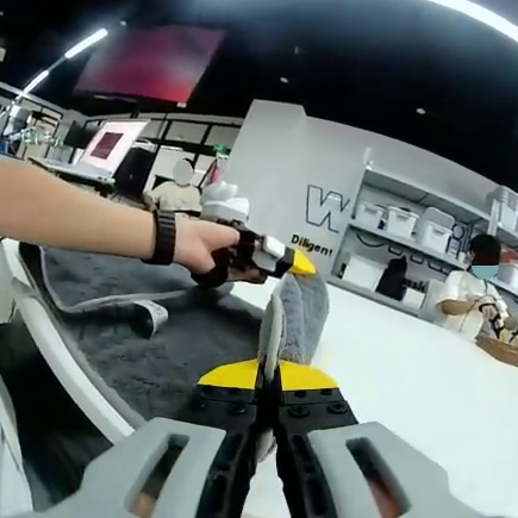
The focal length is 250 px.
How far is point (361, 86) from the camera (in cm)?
217.3
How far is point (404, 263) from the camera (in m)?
2.273
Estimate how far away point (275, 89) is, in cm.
286.8
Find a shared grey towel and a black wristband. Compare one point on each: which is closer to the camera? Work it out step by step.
Shared grey towel: pixel (145, 356), depth ≈ 18.0 cm
Black wristband: pixel (164, 217), depth ≈ 26.0 cm
Comparison: 18.0 < 26.0
Closer: shared grey towel
